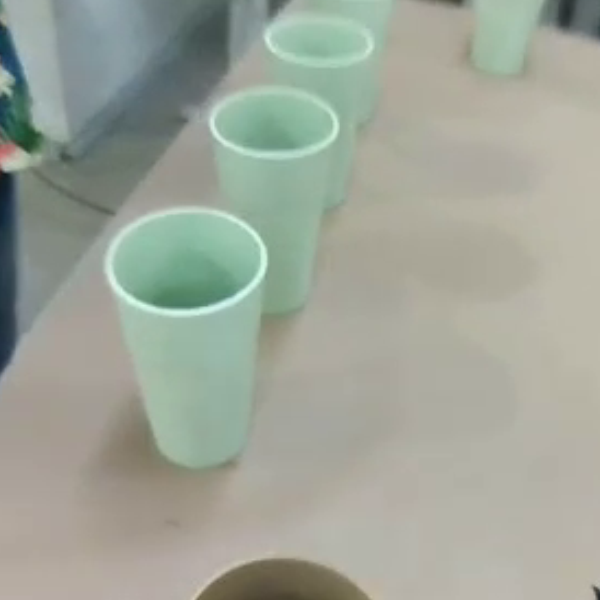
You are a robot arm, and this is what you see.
**Question:** If this photo were mirrored left to right, would the mint-green cup seen at (x=185, y=268) end up on the right half?
**Answer:** yes

**Question:** Quick one: tapping the mint-green cup seen at (x=185, y=268) to move it farther from the green cup seen at (x=281, y=209). left or right side, as seen in the image?
**Answer:** right

